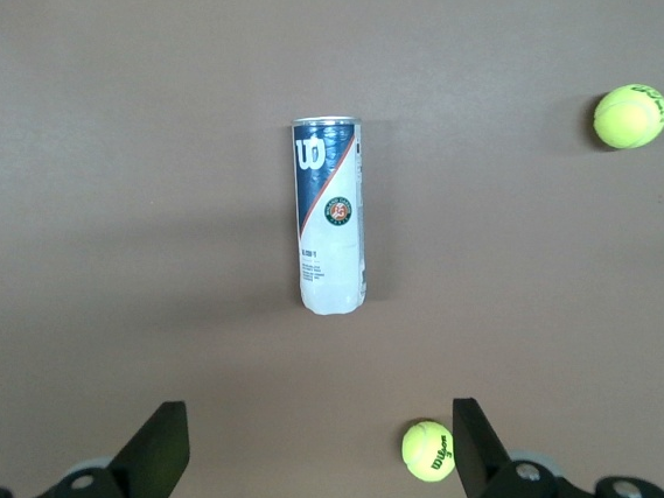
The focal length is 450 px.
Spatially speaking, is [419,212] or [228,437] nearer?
[419,212]

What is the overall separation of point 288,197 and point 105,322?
285mm

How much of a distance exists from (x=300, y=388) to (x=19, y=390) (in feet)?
1.213

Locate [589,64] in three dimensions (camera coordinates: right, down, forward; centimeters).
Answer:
(28.8, -20.6, 48.6)

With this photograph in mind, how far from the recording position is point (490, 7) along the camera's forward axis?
1.571 ft

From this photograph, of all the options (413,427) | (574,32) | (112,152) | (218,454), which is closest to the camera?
(574,32)

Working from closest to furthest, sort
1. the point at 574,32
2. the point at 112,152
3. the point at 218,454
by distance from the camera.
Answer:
the point at 574,32, the point at 112,152, the point at 218,454

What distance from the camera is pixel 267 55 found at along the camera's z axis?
1.649 feet

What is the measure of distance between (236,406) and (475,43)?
1.739 ft

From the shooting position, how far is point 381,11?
19.14 inches

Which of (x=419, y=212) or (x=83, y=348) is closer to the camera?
(x=419, y=212)

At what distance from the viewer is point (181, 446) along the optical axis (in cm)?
14.9

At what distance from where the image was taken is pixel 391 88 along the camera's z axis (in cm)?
50.3

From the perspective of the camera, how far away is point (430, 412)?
58.7cm

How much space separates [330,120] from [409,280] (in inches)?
8.64

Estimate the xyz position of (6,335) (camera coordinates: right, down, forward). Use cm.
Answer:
(-41.5, 11.0, 59.1)

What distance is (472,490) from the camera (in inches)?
4.96

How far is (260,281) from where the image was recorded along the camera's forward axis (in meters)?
0.561

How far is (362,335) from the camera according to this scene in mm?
569

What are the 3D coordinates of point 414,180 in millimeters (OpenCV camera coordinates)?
(97, -81, 524)

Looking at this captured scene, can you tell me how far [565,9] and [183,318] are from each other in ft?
1.875

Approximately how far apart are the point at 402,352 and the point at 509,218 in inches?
8.34
